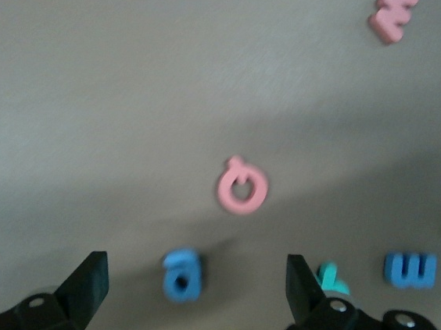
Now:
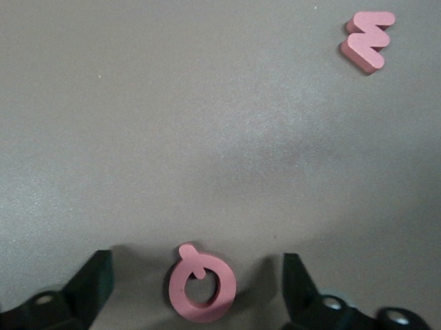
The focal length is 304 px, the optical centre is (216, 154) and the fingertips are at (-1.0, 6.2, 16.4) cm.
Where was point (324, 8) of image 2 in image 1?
out of view
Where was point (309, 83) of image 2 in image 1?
[339, 46]
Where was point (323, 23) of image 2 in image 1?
out of view
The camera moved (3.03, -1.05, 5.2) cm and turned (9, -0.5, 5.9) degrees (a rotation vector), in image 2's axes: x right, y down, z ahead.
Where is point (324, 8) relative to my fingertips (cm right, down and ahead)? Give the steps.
In image 1: out of view, so can't triangulate
Estimated depth ≈ 18.0 cm
Right of the camera ≈ 6.4 cm
Down from the camera ≈ -8.8 cm
Offset = (right, down, depth) - fingertips = (6.4, -8.8, 18.0) - (-1.0, 6.2, 16.4) = (7.4, -15.0, 1.6) cm
Between the fingers? no
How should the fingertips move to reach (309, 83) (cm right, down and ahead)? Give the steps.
In image 1: (339, 46)
Lens distortion: small
Corrected for the turn = (339, 46) rotated by (-9, 0.5, -5.9) degrees = (328, 86)
Parallax in x = 328 - 309 = 19 px
Pixels from centre = 328 - 216 = 112 px
Depth = (focal length × move right - pixels from centre × move ahead) / parallax = (304 × 3.03 - 112 × 5.2) / 19 = (921.12 - 582.4) / 19 = 338.72 / 19 = 17.8 cm
Right of the camera = (x - centre x) × depth / focal length = (309 - 216) × 17.8 / 304 = 5.4 cm
Down from the camera = (y - centre y) × depth / focal length = (83 - 154) × 17.8 / 304 = -4.2 cm
Offset = (right, down, depth) - fingertips = (5.4, -4.2, 17.8) - (-1.0, 6.2, 16.4) = (6.4, -10.4, 1.4) cm
Between the fingers? no
